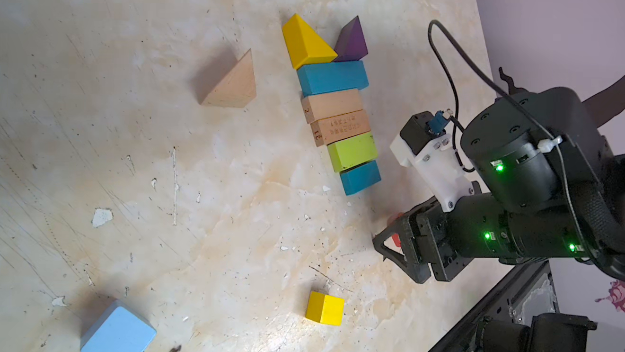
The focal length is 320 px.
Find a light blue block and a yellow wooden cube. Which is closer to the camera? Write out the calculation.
Light blue block: at (119, 337), depth ≈ 19.6 cm
Yellow wooden cube: at (324, 307), depth ≈ 29.8 cm
Comparison: 19.6 < 29.8
Closer: light blue block
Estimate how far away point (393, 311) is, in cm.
39.1
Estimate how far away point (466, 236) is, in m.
0.296
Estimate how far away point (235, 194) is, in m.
0.283
